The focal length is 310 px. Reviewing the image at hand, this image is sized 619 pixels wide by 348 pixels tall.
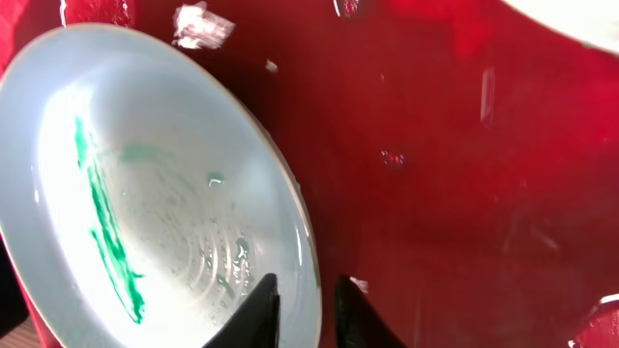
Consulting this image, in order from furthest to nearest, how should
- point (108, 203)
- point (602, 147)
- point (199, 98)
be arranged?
1. point (108, 203)
2. point (199, 98)
3. point (602, 147)

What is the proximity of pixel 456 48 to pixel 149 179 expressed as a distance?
0.130 m

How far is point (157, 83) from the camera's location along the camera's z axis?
0.405 ft

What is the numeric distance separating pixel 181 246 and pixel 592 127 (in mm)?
154

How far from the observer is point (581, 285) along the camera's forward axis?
94 mm

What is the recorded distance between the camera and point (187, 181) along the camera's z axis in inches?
5.17

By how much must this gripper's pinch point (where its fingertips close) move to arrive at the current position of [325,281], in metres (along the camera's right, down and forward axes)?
(0.008, 0.009, 0.031)

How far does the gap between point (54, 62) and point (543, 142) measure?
185 millimetres

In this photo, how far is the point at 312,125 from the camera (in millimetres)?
114

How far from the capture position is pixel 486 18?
0.088 meters

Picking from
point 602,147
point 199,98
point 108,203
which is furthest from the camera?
point 108,203

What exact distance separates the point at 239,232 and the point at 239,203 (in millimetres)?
13

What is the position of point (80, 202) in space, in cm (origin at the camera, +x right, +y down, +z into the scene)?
(-11.7, 1.5, 16.2)

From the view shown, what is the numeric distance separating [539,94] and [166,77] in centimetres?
12.5

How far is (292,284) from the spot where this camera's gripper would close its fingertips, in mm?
31

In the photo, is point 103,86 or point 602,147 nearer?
point 602,147

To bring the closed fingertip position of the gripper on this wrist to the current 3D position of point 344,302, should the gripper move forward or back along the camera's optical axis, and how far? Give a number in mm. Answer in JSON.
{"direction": "back", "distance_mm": 21}

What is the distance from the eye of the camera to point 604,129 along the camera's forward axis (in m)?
0.084

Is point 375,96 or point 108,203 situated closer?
point 375,96

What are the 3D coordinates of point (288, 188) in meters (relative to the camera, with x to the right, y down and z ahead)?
(-0.007, 0.006, 0.116)

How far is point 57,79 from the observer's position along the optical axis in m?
0.138

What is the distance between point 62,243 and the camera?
0.174m

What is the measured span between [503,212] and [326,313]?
76 millimetres

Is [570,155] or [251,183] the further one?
[251,183]

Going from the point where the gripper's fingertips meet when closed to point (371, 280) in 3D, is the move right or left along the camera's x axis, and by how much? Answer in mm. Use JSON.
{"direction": "right", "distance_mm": 25}

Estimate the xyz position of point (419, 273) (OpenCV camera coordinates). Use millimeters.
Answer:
(40, 36, 112)

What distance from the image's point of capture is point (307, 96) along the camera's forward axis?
0.112 metres
